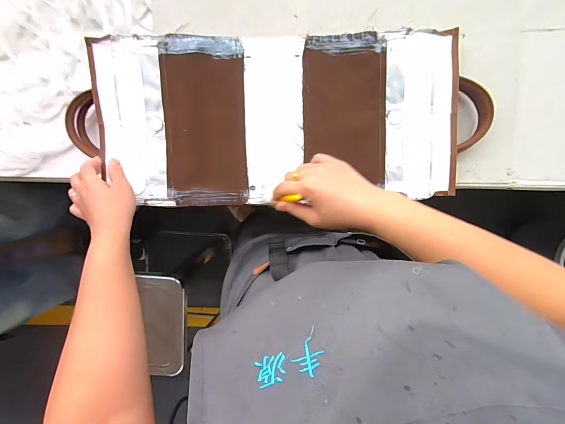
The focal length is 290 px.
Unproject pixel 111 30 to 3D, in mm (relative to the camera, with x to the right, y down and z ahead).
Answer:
(-243, -257, 406)

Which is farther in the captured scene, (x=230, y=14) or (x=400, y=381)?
(x=230, y=14)

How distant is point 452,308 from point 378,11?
1.430 ft

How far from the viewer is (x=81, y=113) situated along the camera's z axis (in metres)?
0.435

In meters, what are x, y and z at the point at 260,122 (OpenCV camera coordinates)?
(-0.033, -0.138, 0.441)

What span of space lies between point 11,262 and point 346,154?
0.661 metres

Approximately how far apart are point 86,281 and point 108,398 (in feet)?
0.404

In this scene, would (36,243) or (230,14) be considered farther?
(36,243)

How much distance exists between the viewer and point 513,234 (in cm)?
125.4

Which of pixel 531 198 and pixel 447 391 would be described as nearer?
pixel 447 391

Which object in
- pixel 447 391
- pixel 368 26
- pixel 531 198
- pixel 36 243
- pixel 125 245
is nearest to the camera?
pixel 447 391

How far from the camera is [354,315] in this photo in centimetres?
17.5

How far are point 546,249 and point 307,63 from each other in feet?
4.517

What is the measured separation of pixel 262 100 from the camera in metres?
0.438

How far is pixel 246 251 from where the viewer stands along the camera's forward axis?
1.796ft

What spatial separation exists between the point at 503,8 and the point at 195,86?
0.473 metres

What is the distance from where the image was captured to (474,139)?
1.329 ft

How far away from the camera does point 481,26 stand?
0.428 m

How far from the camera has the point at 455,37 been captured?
0.398 metres

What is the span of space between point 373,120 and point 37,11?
0.529 metres

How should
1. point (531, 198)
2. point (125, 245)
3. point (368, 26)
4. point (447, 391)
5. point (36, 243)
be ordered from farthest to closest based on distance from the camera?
point (531, 198) → point (36, 243) → point (368, 26) → point (125, 245) → point (447, 391)

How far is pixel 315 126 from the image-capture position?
17.12 inches

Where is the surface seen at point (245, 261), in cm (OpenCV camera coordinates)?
(-6.7, 8.9, 51.6)
